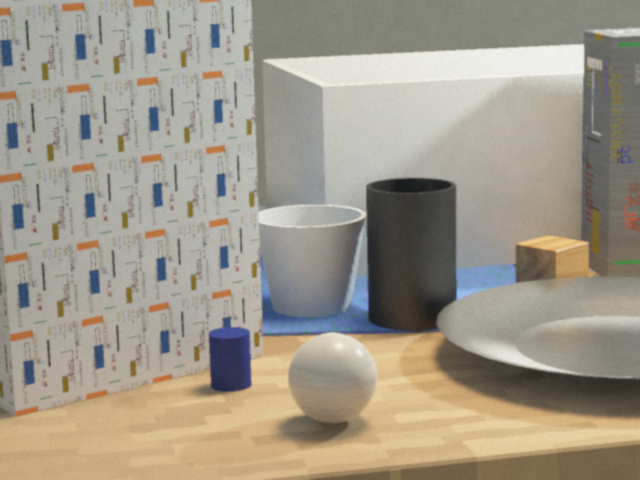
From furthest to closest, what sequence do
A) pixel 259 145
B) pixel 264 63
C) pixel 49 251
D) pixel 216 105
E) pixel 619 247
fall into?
pixel 259 145 > pixel 264 63 > pixel 619 247 > pixel 216 105 > pixel 49 251

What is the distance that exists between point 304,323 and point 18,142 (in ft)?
1.027

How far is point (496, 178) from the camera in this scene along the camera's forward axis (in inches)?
51.65

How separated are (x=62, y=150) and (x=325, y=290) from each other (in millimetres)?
291

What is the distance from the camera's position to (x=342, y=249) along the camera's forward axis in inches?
45.66

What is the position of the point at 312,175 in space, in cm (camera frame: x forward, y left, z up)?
(132.0, 0.7, 5.8)

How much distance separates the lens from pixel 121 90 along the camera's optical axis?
0.972 m

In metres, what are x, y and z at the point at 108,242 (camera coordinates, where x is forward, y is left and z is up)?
(0.984, 0.141, -0.002)

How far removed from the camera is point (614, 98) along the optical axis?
1229mm

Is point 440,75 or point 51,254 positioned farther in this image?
point 440,75

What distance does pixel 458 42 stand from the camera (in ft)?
14.961

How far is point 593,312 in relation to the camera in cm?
114.4

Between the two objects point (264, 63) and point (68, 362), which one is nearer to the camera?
point (68, 362)

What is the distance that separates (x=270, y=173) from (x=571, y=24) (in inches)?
123.37

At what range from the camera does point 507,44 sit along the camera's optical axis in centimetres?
452.9

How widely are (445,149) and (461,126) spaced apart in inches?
0.97

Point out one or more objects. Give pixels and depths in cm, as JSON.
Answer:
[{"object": "cylinder", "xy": [230, 359], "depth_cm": 99.7}, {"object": "ball", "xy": [332, 378], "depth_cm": 90.5}]

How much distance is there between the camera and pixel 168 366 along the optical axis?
3.376ft
